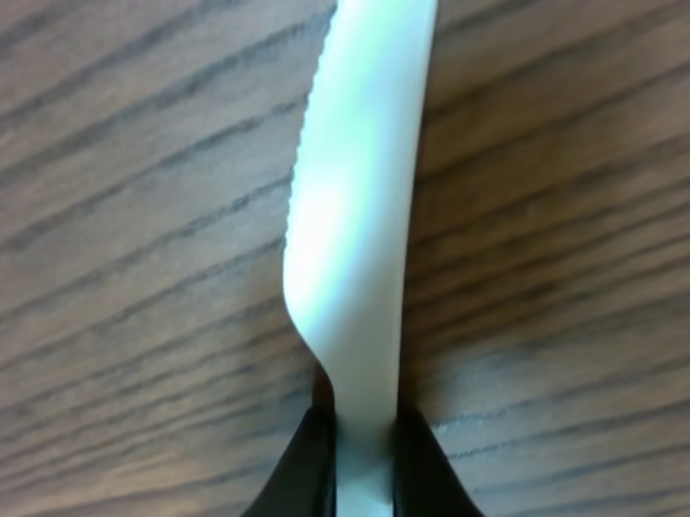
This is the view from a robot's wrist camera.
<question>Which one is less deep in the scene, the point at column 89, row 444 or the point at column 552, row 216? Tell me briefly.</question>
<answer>Going with the point at column 552, row 216.</answer>
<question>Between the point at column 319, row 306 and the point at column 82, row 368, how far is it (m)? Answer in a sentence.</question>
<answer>I get 0.052 metres.</answer>
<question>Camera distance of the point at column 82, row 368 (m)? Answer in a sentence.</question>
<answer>I'd estimate 0.097 metres.</answer>
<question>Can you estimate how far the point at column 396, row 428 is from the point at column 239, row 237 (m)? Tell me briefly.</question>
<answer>Around 0.047 metres.</answer>
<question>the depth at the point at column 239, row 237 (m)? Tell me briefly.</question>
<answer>0.086 metres, roughly.</answer>
